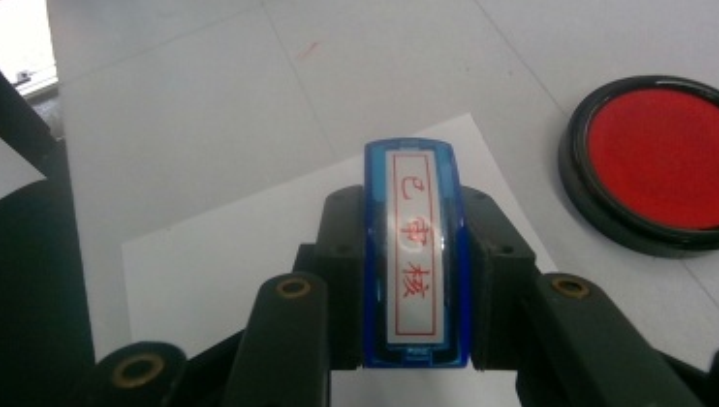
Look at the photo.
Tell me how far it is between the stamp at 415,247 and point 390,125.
0.101 m

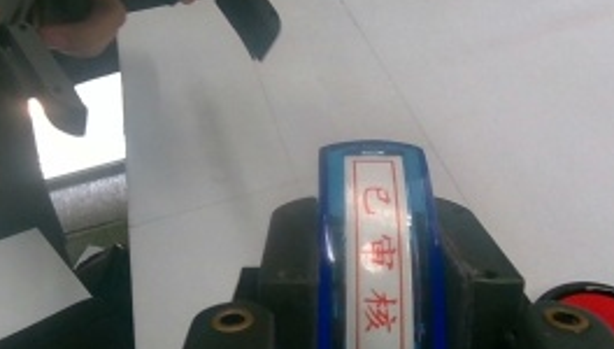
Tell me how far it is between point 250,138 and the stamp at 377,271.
0.278 m

